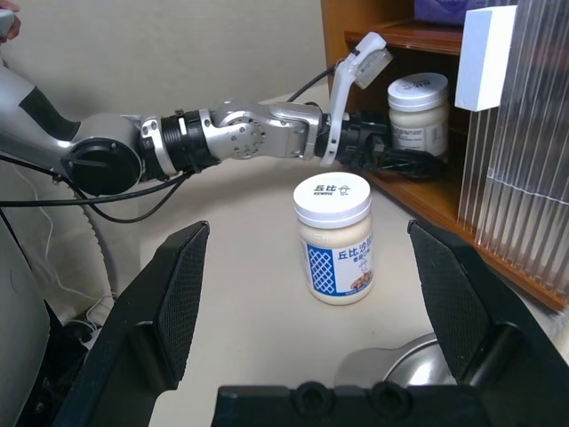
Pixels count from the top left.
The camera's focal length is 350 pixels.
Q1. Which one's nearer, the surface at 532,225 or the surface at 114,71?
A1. surface at 532,225

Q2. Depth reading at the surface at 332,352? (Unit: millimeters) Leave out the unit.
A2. 242

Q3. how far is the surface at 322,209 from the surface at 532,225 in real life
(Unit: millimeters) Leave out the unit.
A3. 136

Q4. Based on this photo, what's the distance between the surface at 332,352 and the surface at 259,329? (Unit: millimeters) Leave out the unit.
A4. 59

